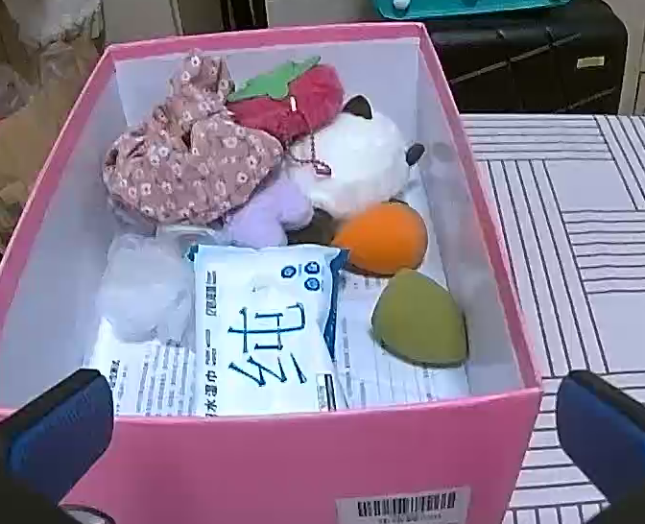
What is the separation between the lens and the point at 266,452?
22.7 cm

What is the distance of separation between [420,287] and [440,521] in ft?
0.422

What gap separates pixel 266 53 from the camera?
43.2 centimetres

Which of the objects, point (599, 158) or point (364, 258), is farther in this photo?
point (599, 158)

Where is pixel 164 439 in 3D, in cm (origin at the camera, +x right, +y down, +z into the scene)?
(-5.0, 5.7, 22.2)

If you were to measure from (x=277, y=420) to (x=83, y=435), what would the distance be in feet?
0.315

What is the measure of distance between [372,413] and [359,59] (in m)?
0.278

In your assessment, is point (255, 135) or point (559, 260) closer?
point (255, 135)

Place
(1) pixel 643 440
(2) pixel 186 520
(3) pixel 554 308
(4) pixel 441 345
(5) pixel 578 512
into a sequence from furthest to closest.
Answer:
1. (3) pixel 554 308
2. (4) pixel 441 345
3. (5) pixel 578 512
4. (2) pixel 186 520
5. (1) pixel 643 440

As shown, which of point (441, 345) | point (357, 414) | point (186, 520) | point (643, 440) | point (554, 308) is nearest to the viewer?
point (643, 440)

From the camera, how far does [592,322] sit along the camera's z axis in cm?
37.8

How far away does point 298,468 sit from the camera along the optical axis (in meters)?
0.235

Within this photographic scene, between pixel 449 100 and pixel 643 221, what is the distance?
17.8cm

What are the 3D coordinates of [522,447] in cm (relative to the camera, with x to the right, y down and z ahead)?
(6.8, 6.4, 23.3)

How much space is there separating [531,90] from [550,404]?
0.755m

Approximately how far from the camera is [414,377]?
35.5cm

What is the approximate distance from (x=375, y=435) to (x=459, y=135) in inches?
6.59

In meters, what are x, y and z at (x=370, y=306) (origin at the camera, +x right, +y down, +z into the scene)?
(0.026, 0.025, 0.395)

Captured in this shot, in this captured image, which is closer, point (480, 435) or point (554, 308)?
point (480, 435)

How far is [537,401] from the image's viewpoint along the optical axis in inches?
8.47

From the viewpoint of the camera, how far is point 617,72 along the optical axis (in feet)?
3.264

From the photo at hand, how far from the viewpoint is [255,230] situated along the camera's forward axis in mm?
383

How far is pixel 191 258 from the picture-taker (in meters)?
0.378
